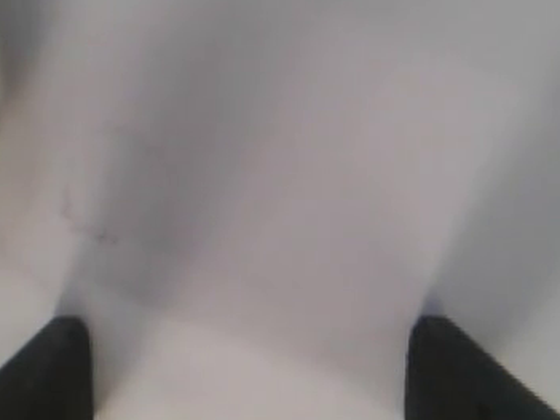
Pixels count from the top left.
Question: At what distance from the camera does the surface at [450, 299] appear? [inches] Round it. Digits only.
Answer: 5

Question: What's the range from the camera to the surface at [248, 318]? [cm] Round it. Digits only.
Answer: 12

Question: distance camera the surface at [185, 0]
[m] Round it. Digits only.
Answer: 0.11

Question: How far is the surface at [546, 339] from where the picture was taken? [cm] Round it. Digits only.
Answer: 12

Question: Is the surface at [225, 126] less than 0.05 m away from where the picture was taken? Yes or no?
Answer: no

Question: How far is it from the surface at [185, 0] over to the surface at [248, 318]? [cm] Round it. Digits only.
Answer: 5

